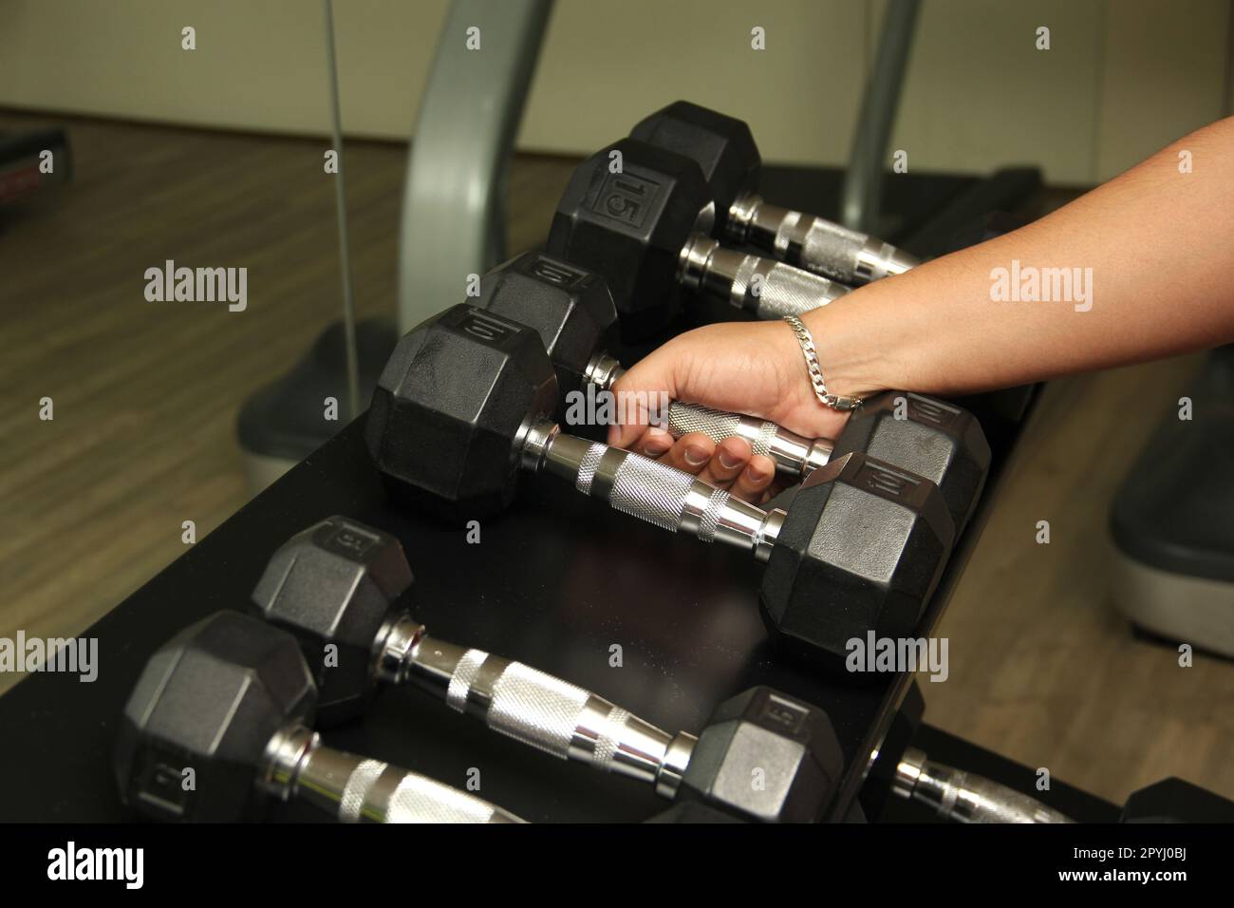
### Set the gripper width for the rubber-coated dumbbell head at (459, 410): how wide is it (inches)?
3.2 inches

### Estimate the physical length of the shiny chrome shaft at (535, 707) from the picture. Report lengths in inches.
4.6 inches

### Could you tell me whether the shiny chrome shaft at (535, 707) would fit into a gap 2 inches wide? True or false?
true

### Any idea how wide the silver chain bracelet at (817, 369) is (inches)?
0.2 inches

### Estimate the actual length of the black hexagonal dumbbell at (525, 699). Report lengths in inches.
8.5 inches

